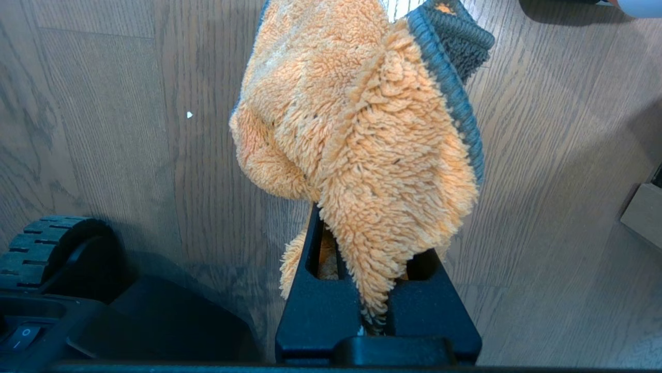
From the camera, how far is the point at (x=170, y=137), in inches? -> 16.3 inches
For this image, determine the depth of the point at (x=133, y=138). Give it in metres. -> 0.416 metres
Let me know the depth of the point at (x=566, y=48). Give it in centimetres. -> 36.0 centimetres
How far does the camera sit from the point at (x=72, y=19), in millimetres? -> 357 millimetres
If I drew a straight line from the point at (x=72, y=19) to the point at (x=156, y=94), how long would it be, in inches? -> 4.4 inches
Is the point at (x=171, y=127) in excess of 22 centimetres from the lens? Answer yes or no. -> yes
